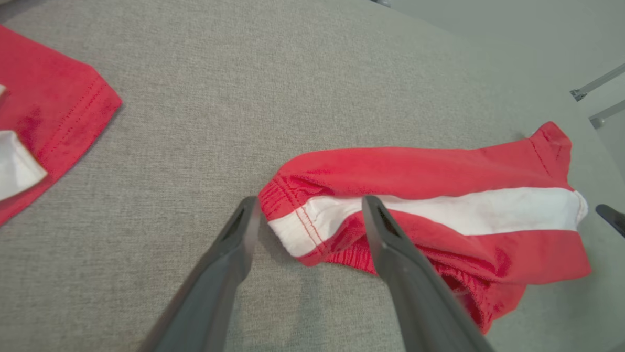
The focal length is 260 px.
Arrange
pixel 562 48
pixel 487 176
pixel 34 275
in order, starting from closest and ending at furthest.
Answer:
pixel 34 275 < pixel 487 176 < pixel 562 48

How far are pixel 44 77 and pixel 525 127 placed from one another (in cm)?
48.6

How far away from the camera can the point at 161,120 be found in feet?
0.549

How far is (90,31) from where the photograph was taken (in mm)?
173

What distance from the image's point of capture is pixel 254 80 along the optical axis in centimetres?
20.4

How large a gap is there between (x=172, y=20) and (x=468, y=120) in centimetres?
31.0

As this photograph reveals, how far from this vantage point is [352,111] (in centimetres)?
22.8

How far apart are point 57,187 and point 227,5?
19.6 centimetres

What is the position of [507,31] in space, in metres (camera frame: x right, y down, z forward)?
(0.581, -0.430, 0.724)

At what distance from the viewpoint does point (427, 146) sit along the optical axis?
246 mm

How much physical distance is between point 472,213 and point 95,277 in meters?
0.233

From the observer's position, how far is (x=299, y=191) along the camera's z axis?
0.141 meters

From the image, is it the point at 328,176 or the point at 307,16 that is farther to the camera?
the point at 307,16

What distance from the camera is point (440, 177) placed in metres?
0.178

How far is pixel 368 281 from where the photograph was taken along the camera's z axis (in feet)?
0.599

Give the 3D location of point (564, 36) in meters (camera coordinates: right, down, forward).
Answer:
(0.780, -0.431, 0.735)

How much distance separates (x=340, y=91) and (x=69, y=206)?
205mm

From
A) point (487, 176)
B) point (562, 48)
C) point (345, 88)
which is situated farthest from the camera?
point (562, 48)

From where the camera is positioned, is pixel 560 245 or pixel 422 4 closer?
pixel 560 245

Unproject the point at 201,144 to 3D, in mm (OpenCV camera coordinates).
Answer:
(-73, -21, 171)

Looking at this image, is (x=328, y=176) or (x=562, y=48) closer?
(x=328, y=176)

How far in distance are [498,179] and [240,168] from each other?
0.196 meters

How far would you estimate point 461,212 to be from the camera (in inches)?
7.15
